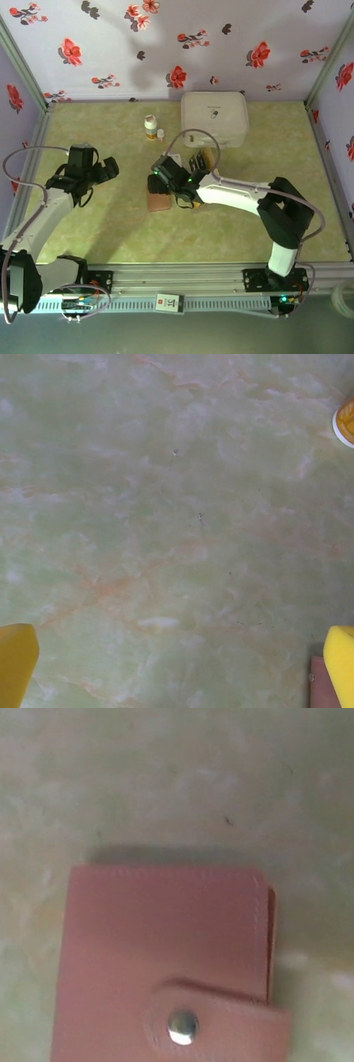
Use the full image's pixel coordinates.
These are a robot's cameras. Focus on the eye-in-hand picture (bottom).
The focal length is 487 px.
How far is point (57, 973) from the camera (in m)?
0.19
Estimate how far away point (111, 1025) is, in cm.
16.4
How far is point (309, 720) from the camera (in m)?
0.19
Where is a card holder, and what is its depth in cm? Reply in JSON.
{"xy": [162, 1004], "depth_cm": 16.0}
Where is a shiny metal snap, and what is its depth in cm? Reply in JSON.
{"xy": [182, 1026], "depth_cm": 15.6}
